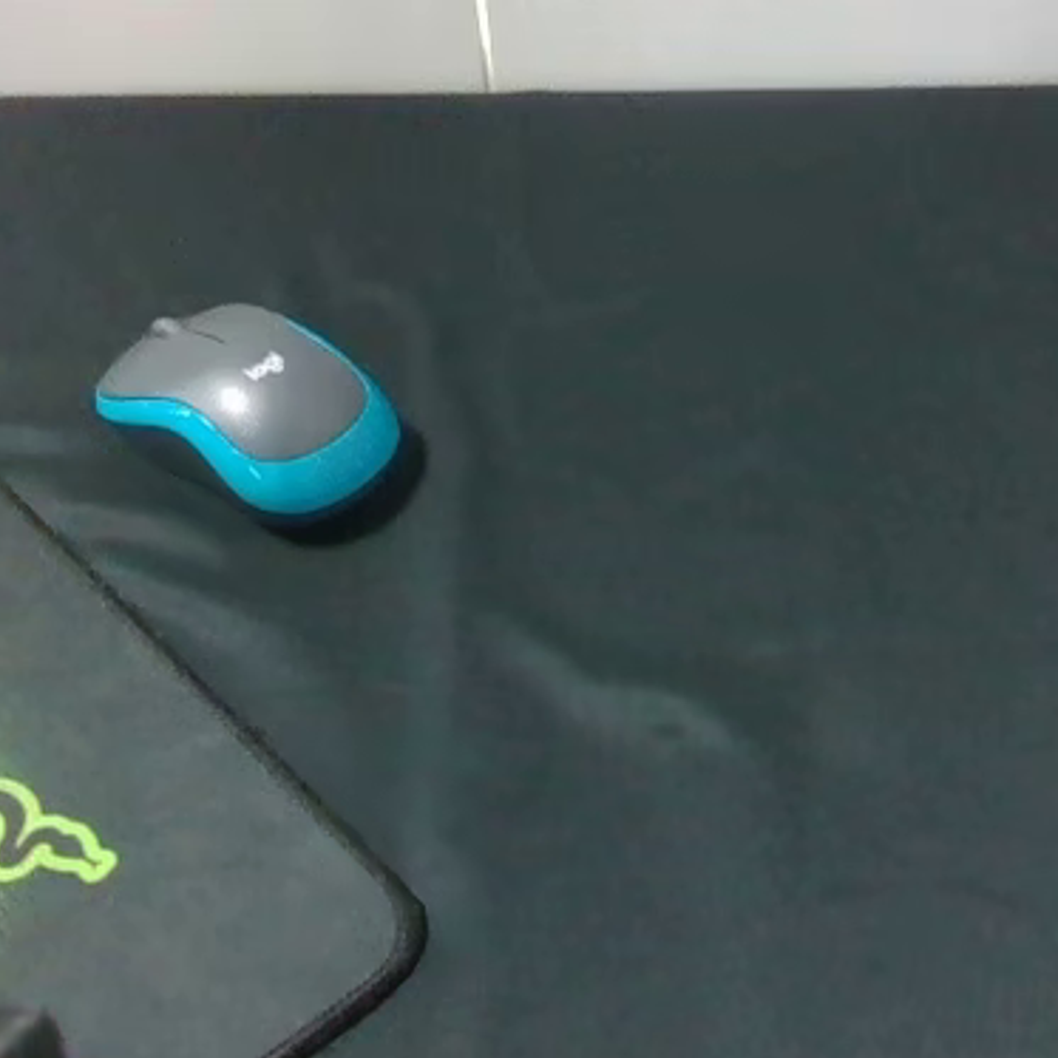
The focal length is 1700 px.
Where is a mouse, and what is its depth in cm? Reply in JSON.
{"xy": [251, 415], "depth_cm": 46.4}
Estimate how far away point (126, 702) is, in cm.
44.8
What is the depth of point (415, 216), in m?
0.58
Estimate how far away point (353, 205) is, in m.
0.59
